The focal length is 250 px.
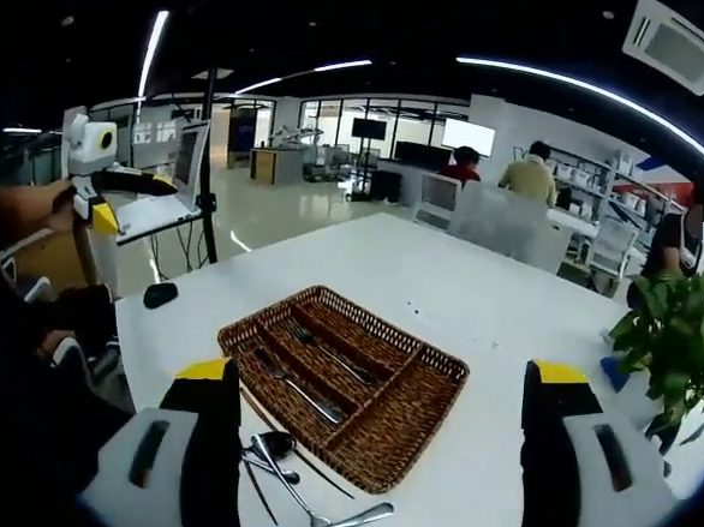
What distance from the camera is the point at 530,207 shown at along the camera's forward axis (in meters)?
0.914

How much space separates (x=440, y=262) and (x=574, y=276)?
2.522 metres

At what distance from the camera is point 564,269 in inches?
87.48

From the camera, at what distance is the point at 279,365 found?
397mm

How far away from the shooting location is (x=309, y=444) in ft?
0.844

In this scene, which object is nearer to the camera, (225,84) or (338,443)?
(338,443)

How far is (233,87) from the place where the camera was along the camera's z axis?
4.579m

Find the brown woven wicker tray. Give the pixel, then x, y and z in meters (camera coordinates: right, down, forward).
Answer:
(424, 385), at (0.116, 0.207, 0.377)

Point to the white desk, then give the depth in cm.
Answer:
(483, 295), 64.2 cm

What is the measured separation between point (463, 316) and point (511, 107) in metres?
5.240

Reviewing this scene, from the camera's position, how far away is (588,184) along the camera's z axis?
116.90 inches

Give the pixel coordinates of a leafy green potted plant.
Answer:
(673, 330)

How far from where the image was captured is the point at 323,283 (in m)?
0.644

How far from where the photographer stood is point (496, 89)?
356.9 centimetres

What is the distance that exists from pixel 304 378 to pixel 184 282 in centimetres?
43.5

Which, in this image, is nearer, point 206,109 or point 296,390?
point 296,390

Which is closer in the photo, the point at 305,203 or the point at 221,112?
the point at 305,203

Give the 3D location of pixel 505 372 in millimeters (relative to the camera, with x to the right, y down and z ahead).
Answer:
(293, 221, 399)

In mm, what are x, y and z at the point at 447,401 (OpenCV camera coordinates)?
(147, 226, 345)

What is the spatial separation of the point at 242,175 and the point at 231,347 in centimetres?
616.2
